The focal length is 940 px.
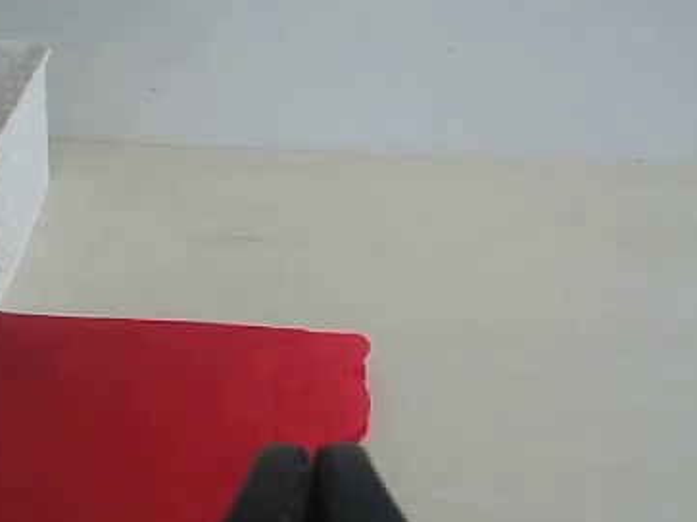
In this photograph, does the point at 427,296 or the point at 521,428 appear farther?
the point at 427,296

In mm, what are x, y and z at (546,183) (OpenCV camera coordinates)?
(137, -54, 665)

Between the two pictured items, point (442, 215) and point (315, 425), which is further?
point (442, 215)

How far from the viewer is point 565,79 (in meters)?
0.664

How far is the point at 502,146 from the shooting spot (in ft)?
2.276

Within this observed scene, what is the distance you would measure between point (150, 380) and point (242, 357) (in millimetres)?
45

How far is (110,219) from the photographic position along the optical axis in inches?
23.18

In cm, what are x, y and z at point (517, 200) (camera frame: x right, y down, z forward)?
(11.3, -4.1, 64.0)

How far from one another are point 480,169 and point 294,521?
0.599 meters

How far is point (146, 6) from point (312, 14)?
0.113 m

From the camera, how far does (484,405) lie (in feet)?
1.485

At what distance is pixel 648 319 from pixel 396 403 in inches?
6.39

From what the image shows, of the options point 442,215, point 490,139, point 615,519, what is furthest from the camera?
point 490,139

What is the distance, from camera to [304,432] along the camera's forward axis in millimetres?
413

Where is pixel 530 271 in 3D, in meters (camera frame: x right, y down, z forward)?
(0.107, 0.006, 0.562)

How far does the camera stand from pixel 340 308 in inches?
20.40

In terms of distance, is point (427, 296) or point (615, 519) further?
point (427, 296)

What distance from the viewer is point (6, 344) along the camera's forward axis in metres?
0.442

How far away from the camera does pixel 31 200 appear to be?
56.9 cm

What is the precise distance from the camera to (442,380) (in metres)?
0.467

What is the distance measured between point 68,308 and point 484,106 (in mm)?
331

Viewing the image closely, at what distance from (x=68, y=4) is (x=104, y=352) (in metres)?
0.304

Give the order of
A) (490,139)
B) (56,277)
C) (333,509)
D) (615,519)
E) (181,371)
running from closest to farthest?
(333,509), (615,519), (181,371), (56,277), (490,139)
